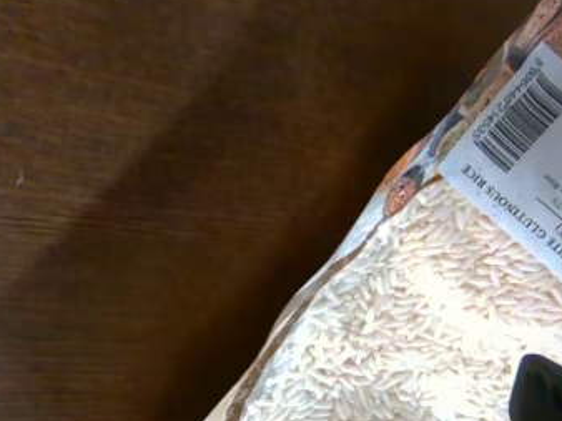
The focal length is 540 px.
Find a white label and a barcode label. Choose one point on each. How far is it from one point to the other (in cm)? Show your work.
White label: pixel (541, 163), depth ~ 13.1 cm
Barcode label: pixel (541, 104), depth ~ 12.7 cm
Difference across the image ~ 1.4 cm
Depth difference = 13.1 - 12.7 = 0.4 cm
Distance = sqrt(difference across the image**2 + depth difference**2) = sqrt(1.4**2 + 0.4**2) = 1.5 cm
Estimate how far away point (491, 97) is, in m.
0.13
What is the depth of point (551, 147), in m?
0.13
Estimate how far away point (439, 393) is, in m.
0.14
